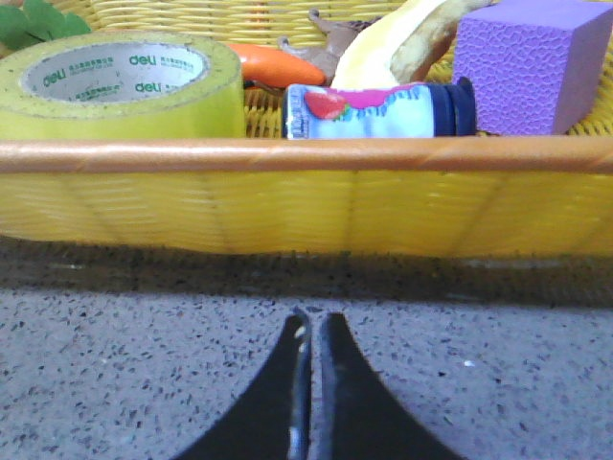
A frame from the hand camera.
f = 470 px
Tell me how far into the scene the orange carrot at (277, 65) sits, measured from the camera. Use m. 0.293 m
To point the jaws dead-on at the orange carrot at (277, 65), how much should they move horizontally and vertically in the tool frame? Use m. Left by 0.018 m, up by 0.058 m
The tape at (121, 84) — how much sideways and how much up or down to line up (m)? Left by 0.102 m, up by 0.049 m
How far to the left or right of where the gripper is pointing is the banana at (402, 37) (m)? Right by 0.056 m
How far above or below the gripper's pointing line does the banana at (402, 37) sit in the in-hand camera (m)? Up by 0.074 m
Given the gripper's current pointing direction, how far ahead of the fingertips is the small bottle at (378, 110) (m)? 0.102 m
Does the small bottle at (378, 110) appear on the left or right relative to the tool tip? Right
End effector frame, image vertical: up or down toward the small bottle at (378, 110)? Up
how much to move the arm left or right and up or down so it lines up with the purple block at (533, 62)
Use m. Right by 0.113 m, up by 0.061 m
